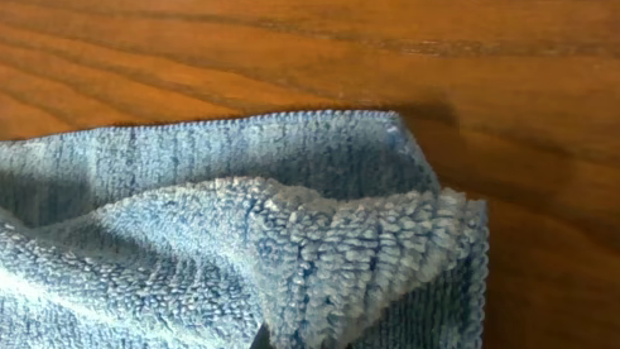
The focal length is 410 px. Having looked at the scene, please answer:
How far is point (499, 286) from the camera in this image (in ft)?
0.34

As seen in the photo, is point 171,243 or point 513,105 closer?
point 513,105

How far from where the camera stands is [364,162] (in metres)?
0.12

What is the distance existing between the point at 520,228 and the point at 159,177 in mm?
119

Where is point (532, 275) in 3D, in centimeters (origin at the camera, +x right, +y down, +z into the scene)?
(5.4, 2.4, 10.0)

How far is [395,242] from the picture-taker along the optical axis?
0.09 m

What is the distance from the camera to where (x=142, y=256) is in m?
0.14

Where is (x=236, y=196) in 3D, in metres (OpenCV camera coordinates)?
(-0.022, 0.006, 0.120)

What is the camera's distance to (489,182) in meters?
0.11

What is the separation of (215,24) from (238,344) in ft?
0.37

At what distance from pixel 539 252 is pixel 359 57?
0.07 metres

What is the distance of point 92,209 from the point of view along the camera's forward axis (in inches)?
6.43

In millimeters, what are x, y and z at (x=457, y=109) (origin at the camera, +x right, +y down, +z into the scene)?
(40, -18, 113)

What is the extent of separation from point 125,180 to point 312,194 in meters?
0.08

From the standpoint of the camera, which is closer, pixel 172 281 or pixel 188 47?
pixel 172 281

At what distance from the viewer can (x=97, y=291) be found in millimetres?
140

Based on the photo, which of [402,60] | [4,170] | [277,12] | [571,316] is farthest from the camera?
[4,170]

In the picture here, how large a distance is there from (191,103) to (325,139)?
0.06 meters

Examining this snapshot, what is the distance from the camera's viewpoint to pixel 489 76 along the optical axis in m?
0.11

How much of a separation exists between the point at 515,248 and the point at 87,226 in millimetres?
148

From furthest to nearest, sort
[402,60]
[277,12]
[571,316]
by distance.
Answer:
1. [277,12]
2. [402,60]
3. [571,316]

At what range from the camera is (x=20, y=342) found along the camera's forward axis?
0.510ft
